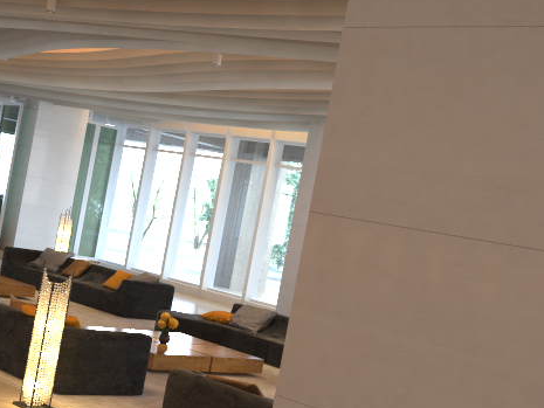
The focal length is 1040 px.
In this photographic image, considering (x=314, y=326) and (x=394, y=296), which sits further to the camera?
(x=314, y=326)

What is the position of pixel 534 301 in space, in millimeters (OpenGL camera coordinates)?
(718, -266, -2793)

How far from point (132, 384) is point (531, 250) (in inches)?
283

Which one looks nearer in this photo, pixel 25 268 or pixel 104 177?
pixel 25 268

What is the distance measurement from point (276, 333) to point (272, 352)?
837 millimetres

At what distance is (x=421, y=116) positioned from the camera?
3.18m

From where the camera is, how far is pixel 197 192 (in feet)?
75.0

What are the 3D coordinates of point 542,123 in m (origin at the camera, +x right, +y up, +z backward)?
(0.75, 0.23, -2.86)

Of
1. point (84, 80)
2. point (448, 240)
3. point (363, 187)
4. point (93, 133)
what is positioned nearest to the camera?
point (448, 240)

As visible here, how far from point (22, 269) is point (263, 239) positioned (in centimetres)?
515

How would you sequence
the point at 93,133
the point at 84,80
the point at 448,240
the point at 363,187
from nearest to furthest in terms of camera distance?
the point at 448,240
the point at 363,187
the point at 84,80
the point at 93,133

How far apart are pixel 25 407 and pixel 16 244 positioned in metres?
15.0

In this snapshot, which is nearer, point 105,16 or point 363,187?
point 363,187

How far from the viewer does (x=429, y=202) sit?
10.2 feet

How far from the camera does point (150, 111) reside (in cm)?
2017

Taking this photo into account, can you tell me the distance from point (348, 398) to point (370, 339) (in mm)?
202

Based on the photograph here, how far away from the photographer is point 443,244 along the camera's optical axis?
3.05 m

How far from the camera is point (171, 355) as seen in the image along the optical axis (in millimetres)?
11227

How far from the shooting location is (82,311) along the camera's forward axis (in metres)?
15.6

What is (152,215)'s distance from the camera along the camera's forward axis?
78.4 ft

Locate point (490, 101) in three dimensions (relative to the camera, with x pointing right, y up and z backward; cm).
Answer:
(64, 30, -300)

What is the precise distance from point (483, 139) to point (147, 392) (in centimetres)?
746

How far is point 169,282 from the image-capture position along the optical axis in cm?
2276
